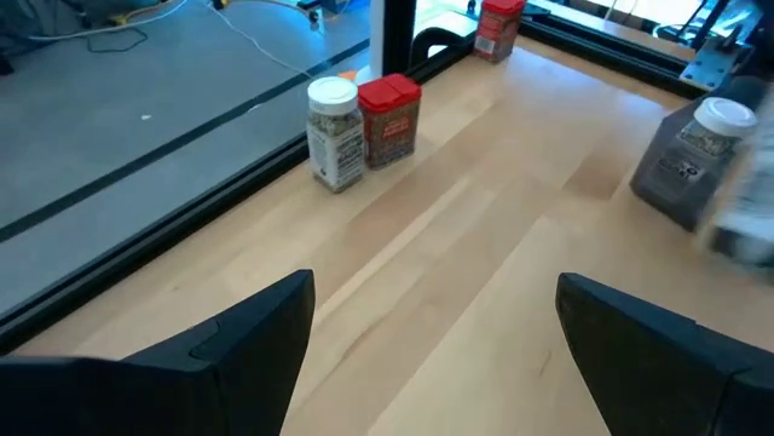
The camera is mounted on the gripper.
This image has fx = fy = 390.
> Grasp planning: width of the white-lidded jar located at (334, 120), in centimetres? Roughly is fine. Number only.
5
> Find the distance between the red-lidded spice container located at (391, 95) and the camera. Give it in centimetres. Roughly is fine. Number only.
40
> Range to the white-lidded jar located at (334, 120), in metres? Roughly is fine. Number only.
0.35
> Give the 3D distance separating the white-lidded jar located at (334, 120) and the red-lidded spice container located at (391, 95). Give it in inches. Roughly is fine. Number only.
3
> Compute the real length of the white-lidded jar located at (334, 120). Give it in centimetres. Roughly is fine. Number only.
11
